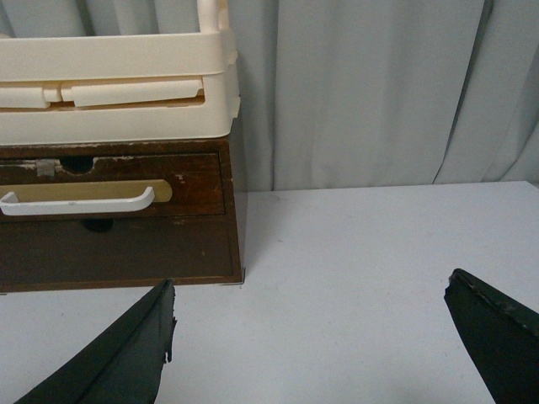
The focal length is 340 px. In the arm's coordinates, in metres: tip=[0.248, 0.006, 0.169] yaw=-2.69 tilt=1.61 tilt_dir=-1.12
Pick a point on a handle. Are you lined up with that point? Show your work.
Handle: pixel (10, 205)
Where the gripper would land if lowered straight down: below the image
Error right in the image ≈ -0.302 m
Error up in the image ≈ 0.248 m
Image right, in the arm's axes = (cos(yaw), sin(yaw)) = (cos(-2.69), sin(-2.69)) = (-0.900, -0.436)
Image up, in the arm's axes = (-sin(yaw), cos(yaw)) = (0.436, -0.900)
Move = error right * image right + error up * image up = -0.302 * (-0.900, -0.436) + 0.248 * (0.436, -0.900) = (0.380, -0.092) m
New position = tip + move = (0.248, 0.006) + (0.380, -0.092) = (0.628, -0.086) m
Distance to move = sqrt(0.380^2 + (-0.092)^2) = 0.391 m
Lined up (within 0.02 m)? 0.391 >= 0.02, so no
